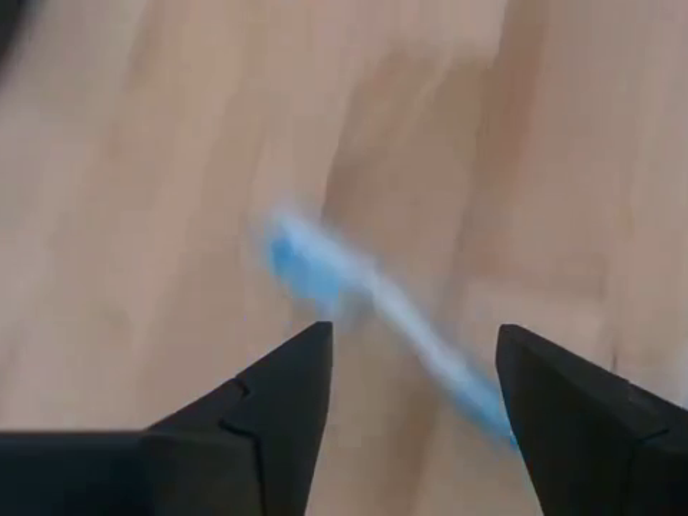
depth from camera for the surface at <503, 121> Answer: Somewhere near 155 millimeters.
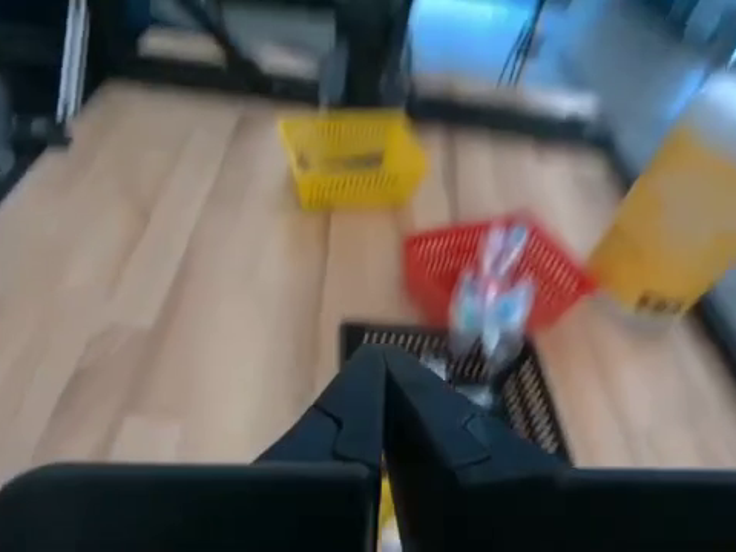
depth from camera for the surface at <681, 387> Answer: Somewhere near 463 millimeters.
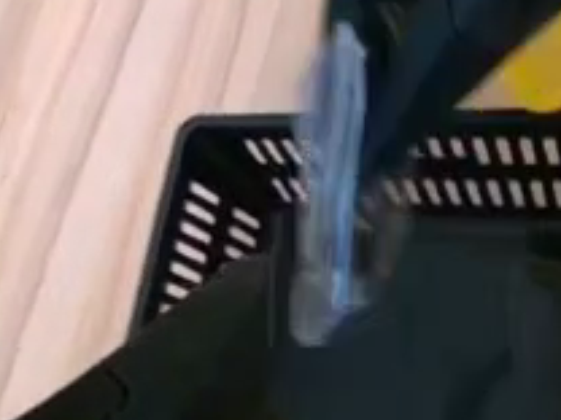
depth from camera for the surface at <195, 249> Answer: Somewhere near 286 millimeters.
